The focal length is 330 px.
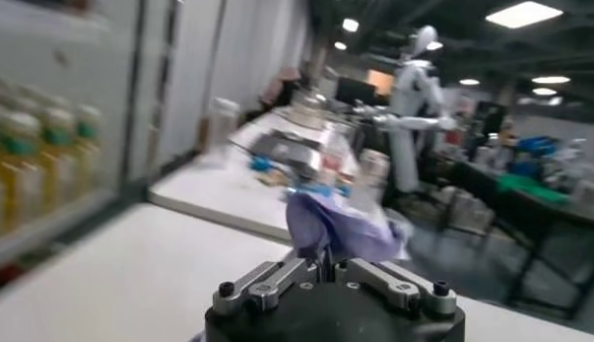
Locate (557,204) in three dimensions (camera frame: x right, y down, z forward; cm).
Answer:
(173.5, 22.3, 210.8)

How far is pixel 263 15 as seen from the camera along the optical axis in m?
4.183

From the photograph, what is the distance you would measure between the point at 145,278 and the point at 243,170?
595mm

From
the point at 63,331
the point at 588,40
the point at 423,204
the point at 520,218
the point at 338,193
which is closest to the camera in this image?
the point at 63,331

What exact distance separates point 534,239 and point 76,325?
2507 mm

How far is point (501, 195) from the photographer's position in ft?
7.894

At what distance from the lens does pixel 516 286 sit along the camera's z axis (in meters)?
2.111

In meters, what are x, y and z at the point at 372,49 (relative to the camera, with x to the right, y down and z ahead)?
(1.460, -2.324, 6.225)

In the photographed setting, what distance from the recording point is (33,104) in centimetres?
60.1

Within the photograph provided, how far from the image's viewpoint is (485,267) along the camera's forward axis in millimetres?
2733

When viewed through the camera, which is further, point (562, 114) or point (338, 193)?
point (562, 114)

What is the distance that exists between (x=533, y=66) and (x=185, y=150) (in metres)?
6.532

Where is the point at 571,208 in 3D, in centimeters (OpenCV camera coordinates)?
(183.3, 24.9, 210.4)

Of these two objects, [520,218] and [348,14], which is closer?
[520,218]

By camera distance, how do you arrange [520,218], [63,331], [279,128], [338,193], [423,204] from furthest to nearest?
[423,204] > [520,218] > [279,128] > [338,193] > [63,331]

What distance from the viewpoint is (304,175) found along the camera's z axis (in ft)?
3.522

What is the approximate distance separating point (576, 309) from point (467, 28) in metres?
5.491

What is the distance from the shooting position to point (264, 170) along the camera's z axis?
1015 mm

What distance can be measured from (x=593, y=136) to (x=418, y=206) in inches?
202.82

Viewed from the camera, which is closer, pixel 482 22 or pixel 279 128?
pixel 279 128

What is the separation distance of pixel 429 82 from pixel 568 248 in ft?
5.203

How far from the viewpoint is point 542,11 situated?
16.839 feet

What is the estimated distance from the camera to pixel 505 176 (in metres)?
2.594
